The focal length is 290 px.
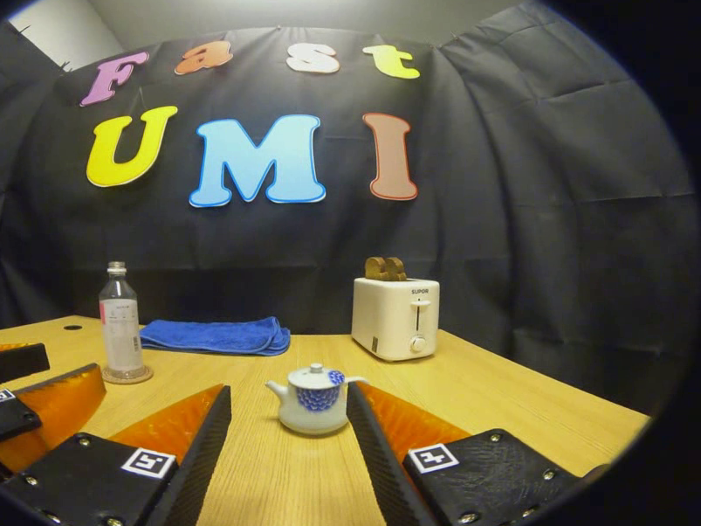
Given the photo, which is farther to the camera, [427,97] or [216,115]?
[427,97]

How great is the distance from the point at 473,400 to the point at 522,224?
553 mm

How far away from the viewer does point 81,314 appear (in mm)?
509

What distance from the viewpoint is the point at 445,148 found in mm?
768

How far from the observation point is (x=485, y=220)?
28.44 inches

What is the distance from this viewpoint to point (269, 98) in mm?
642

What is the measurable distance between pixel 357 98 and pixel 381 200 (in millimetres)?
377

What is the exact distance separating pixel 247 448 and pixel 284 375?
20.7 cm

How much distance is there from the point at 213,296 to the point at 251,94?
2.143 feet

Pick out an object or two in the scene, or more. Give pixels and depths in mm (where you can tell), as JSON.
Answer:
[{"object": "round coaster", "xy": [127, 376], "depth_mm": 274}, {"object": "wooden table", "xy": [510, 401]}]

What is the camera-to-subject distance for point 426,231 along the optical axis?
73.7 cm

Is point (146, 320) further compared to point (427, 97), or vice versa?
point (427, 97)

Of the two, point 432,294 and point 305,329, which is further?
point 305,329

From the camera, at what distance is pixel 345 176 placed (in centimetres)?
68.0

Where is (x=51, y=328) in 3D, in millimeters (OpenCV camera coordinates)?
(-743, 197, 374)

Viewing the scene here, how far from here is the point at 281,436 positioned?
0.768 ft

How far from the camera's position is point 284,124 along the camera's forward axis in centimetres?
64.7

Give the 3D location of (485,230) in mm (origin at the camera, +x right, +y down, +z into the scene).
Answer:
(389, -103, 720)
